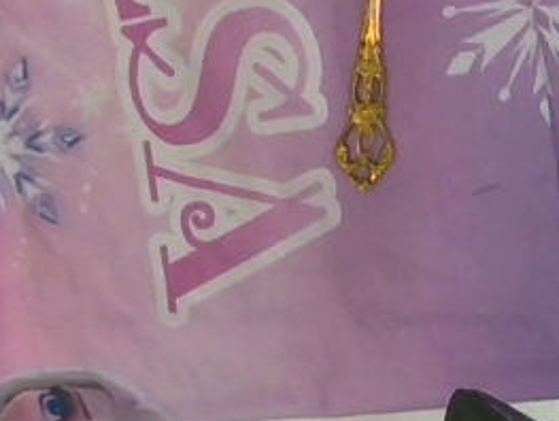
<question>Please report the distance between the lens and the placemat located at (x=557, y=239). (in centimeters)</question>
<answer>29.8</answer>
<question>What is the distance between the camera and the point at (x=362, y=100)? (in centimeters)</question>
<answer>30.5</answer>
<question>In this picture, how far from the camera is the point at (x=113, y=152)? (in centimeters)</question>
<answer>32.4</answer>
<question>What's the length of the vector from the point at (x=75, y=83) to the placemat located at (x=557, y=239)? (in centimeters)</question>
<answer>18.7</answer>
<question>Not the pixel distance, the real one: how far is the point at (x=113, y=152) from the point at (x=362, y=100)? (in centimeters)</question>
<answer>9.7</answer>
